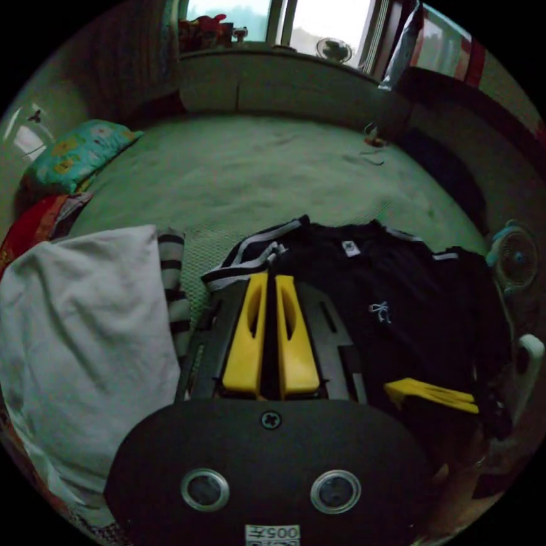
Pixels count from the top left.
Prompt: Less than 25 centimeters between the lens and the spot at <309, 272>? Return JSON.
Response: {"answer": false}

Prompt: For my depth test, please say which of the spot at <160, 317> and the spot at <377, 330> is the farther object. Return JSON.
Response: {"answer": "spot at <377, 330>"}

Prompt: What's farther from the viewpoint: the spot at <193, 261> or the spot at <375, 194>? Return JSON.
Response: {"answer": "spot at <375, 194>"}

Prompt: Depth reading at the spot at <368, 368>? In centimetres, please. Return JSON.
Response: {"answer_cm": 28.1}

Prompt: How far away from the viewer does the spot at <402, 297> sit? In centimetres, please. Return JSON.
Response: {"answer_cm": 36.7}

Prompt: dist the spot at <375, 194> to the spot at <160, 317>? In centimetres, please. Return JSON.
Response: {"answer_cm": 80.6}

